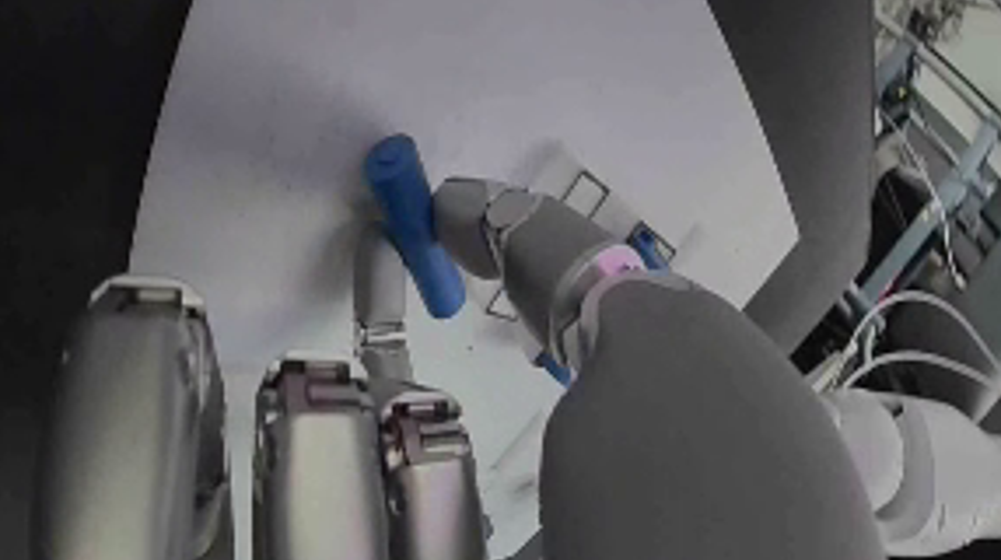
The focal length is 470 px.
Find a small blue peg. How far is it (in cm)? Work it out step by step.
Pixel: (407, 218)
Opposite edges: (382, 142), (443, 317)
Apparent size = sqrt((443 - 382)^2 + (317 - 142)^2) = 185 px
Actual size: about 5.2 cm
Distance from the camera = focal length * actual size / apparent size = 470 * 5.2 / 185 = 13.2 cm
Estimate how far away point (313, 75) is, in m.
0.102
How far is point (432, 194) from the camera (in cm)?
14.2
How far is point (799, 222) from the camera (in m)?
0.313
